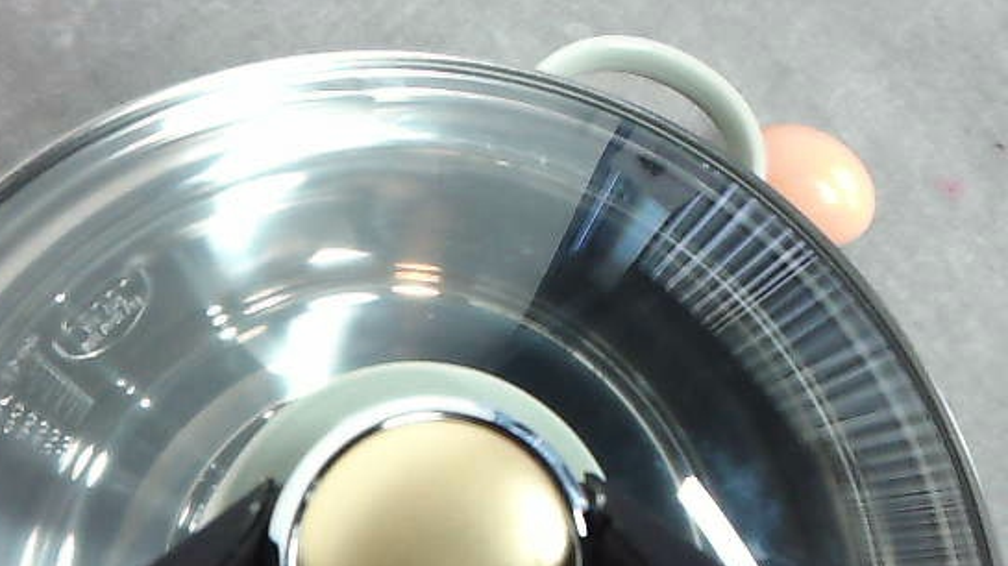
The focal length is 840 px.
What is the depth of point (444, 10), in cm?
37.2
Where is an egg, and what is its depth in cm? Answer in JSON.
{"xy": [820, 180], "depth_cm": 33.0}
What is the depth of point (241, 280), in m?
0.203
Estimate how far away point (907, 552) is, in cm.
18.1
